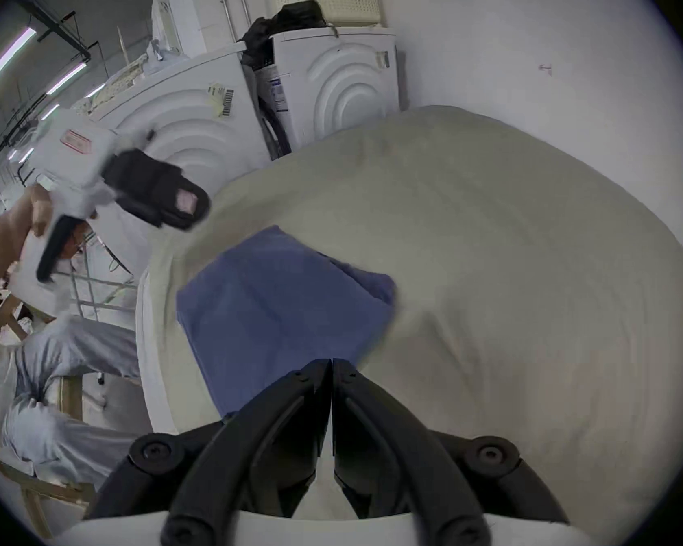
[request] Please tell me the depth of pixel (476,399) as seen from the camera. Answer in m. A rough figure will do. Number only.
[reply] 0.16
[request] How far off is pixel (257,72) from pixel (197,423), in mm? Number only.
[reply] 834
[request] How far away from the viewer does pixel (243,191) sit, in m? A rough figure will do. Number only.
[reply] 0.44
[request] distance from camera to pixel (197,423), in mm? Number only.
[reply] 186
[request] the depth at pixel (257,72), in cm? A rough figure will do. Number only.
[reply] 49
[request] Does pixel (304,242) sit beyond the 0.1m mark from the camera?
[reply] Yes
